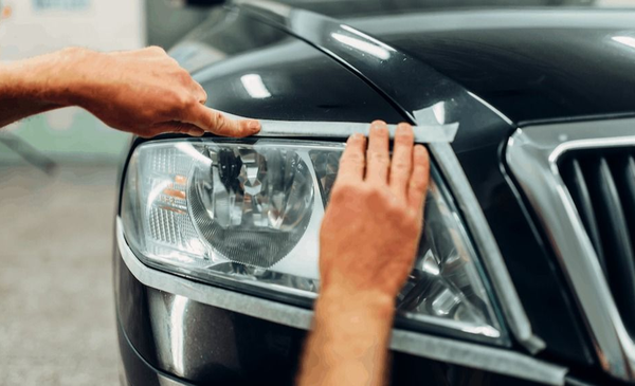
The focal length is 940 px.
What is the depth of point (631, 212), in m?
0.986
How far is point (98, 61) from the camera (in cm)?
107.5
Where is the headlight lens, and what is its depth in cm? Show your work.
Pixel: (280, 225)
Endpoints: (125, 181), (484, 282)
Size in the image = sqrt((484 - 125)^2 + (282 - 181)^2) = 373 px
Physical size ≈ 42.0 cm
Depth = focal length * physical size / size in the image = 940 * 42.0 / 373 = 105.8 cm
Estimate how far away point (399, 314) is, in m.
0.971
